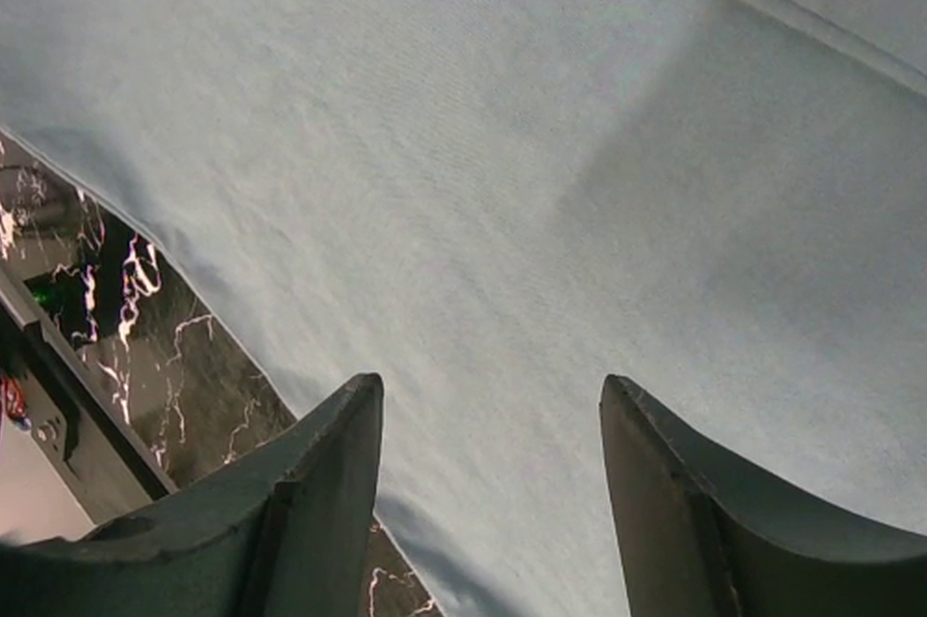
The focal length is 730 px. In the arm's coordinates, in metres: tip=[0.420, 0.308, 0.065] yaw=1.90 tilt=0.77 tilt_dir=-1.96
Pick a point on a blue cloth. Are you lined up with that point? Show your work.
Blue cloth: pixel (494, 128)
Going straight down, the gripper lands at: (610, 305)
Gap right in the picture ~ -0.036 m
Gap up in the picture ~ 0.042 m
Picture right, in the arm's axes = (cos(yaw), sin(yaw)) = (cos(1.90), sin(1.90)) = (-0.323, 0.946)
Picture up, in the arm's axes = (-sin(yaw), cos(yaw)) = (-0.946, -0.323)
Move = gap right * picture right + gap up * picture up = -0.036 * (-0.323, 0.946) + 0.042 * (-0.946, -0.323) = (-0.028, -0.048) m
New position = tip + move = (0.420, 0.308) + (-0.028, -0.048) = (0.392, 0.260) m
Distance to move = sqrt((-0.028)**2 + (-0.048)**2) = 0.056 m
Lined up (within 0.02 m)? 0.056 >= 0.02, so no
